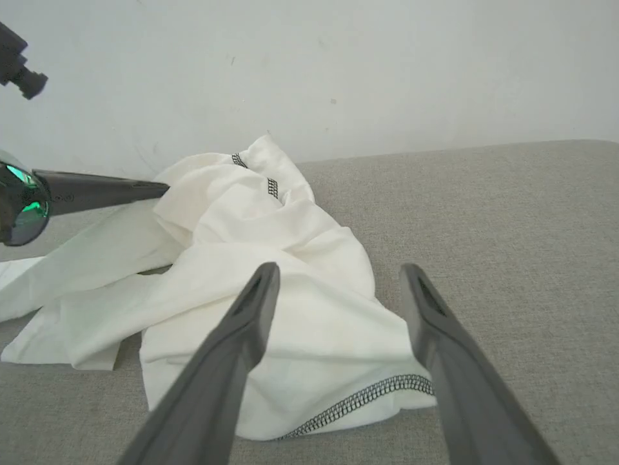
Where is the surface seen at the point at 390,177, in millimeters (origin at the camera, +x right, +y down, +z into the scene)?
(102, -69, 395)

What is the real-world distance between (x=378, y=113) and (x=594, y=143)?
0.337 meters

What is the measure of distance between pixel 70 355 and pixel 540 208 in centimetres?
41.7

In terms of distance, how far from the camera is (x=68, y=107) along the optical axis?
612 mm

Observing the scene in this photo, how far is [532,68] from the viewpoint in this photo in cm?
48.5

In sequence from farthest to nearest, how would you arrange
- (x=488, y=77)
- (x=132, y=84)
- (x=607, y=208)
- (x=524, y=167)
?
(x=132, y=84) → (x=488, y=77) → (x=524, y=167) → (x=607, y=208)

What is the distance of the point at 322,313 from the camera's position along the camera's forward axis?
18.0 centimetres

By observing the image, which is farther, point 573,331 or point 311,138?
point 311,138

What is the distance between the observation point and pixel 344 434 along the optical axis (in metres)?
0.184

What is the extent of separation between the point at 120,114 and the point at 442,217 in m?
0.603

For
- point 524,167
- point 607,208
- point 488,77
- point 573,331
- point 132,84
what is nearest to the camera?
point 573,331

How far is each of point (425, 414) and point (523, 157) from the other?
37.1 cm

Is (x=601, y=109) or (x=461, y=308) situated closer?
(x=461, y=308)

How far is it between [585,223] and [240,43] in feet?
1.730

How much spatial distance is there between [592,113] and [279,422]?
2.322 feet

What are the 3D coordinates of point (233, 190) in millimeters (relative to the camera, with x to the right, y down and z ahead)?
(-58, -32, 250)

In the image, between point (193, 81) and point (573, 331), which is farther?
point (193, 81)

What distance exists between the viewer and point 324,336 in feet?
0.572

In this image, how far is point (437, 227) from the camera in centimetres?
29.9

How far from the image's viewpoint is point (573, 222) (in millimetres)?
277

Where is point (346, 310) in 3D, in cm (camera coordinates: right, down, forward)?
(2.1, 4.5, 18.0)

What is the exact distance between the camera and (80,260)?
0.266 metres

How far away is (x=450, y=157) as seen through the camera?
16.73 inches
